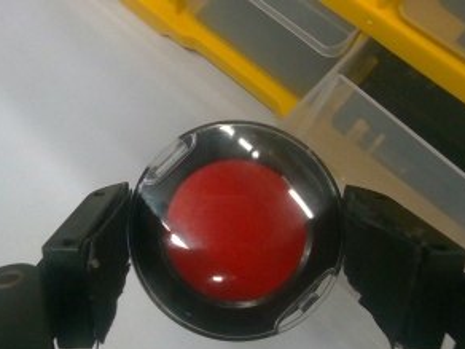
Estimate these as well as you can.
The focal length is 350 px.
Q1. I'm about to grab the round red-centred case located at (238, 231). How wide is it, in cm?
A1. 5.2 cm or so.

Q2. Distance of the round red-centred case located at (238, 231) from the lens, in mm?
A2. Depth: 82 mm.

